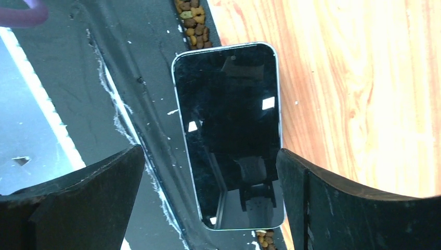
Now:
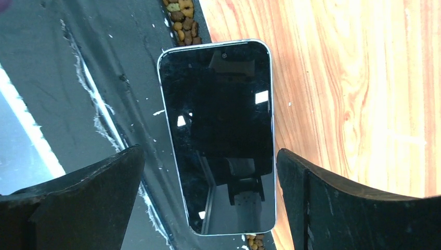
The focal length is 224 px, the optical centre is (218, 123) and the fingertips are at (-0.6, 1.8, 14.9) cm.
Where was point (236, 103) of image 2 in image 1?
[245, 102]
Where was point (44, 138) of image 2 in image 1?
[69, 136]
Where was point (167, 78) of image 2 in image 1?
[181, 79]
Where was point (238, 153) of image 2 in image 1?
[247, 149]
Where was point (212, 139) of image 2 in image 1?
[222, 136]
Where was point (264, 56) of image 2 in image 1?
[271, 57]
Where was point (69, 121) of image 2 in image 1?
[92, 120]
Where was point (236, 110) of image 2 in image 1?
[245, 109]
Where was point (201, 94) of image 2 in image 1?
[212, 94]
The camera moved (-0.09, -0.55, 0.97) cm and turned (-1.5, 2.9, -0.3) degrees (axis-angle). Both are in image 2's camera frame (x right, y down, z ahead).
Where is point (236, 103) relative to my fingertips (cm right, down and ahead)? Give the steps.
Match in image 1: (245, 102)
Lens distortion: small
Without the rotation = (245, 102) rotated by (1.5, -2.9, 0.3) degrees = (234, 96)
Shift in y = 96 − 103 = -7 px, too small to triangulate
Depth ≈ 14.7 cm
Right of the camera = (x − centre x) × depth ÷ focal length = (236 − 218) × 14.7 ÷ 224 = 1.2 cm
Down from the camera = (y − centre y) × depth ÷ focal length = (103 − 123) × 14.7 ÷ 224 = -1.3 cm
From the fingertips = (right, down, depth) − fingertips = (1.2, -1.3, 14.7) − (-0.6, 1.8, 14.9) = (1.8, -3.1, -0.2) cm
Between the fingers? no
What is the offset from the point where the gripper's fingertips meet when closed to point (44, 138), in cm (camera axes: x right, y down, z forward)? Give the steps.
Match in image 1: (69, 136)
Lens distortion: small
Without the rotation = (69, 136) rotated by (1.5, -2.9, 0.3) degrees = (52, 130)
Shift in x = 52 − 44 = 8 px, too small to triangulate
Depth ≈ 16.5 cm
Right of the camera ≈ -13.0 cm
Down from the camera ≈ 1.1 cm
From the fingertips = (right, down, depth) − fingertips = (-13.0, 1.1, 16.5) − (-0.6, 1.8, 14.9) = (-12.4, -0.7, 1.6) cm
Between the fingers? no
